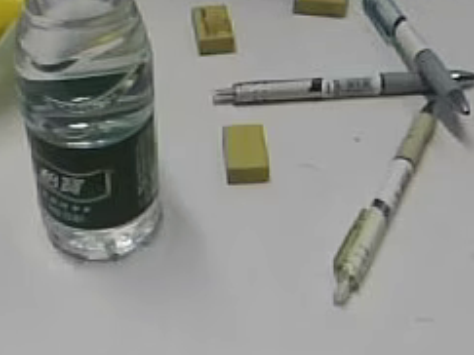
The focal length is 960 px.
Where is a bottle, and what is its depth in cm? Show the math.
Pixel: (82, 45)
Opposite edges: (19, 80), (151, 72)
Apparent span = √((151 - 19)² + (80 - 72)²) = 132 px
Actual span ≈ 5.3 cm
Distance = focal length × actual span / apparent span = 960 × 5.3 / 132 = 38.5 cm
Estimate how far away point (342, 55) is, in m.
0.56
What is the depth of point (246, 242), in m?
0.46
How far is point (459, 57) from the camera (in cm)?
54.9
